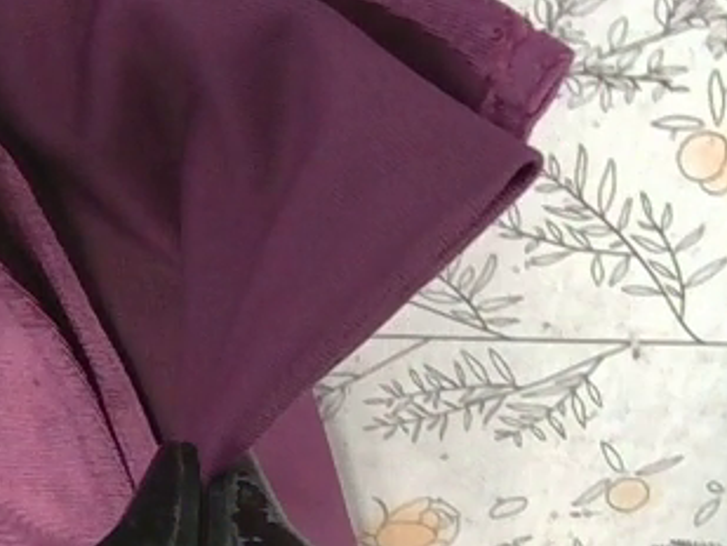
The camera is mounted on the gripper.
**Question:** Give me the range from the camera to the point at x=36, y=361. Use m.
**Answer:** Approximately 0.177 m.

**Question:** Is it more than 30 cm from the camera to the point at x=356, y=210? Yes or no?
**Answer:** No

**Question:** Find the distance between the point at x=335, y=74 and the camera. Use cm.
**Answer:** I'd estimate 15.7 cm.

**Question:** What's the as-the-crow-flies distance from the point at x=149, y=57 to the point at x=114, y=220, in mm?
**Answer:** I'd say 30 mm.

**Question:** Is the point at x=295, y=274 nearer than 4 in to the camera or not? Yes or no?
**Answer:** No

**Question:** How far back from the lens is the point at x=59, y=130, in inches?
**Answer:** The depth is 6.7 in.

